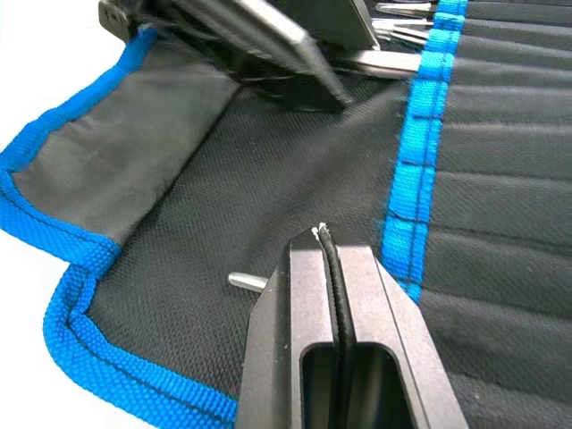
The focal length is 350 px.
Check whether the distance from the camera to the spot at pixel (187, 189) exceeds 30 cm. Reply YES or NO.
NO
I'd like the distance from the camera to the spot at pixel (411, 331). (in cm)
The camera sees the spot at pixel (411, 331) at a depth of 6.0 cm.
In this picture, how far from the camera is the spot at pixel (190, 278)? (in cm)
The spot at pixel (190, 278) is at a depth of 10.3 cm.
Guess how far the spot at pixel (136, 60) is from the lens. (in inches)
From the viewpoint of this photo, the spot at pixel (136, 60) is 6.3 in away.
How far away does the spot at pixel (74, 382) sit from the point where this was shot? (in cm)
The camera is separated from the spot at pixel (74, 382) by 8.4 cm.
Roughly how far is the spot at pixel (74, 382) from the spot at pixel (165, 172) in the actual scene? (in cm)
The spot at pixel (165, 172) lies at a distance from the spot at pixel (74, 382) of about 7.1 cm.
